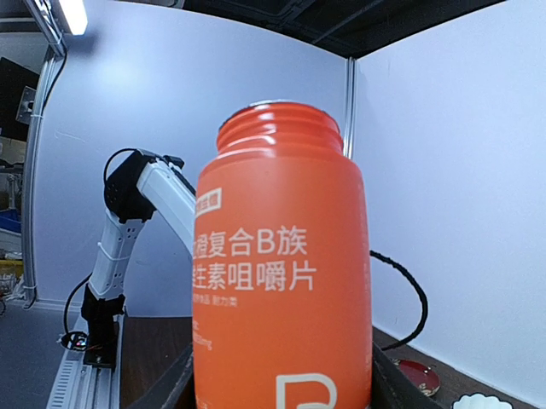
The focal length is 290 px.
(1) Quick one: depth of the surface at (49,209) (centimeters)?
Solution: It's roughly 62.4cm from the lens.
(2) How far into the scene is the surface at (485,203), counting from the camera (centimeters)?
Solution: It's 56.0cm away.
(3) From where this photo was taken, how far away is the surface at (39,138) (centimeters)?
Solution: About 59.3cm from the camera.
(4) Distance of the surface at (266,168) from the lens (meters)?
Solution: Around 0.067m.
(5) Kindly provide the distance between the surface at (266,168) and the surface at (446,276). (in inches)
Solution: Best guess: 29.2in.
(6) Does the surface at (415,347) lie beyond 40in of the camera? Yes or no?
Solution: no
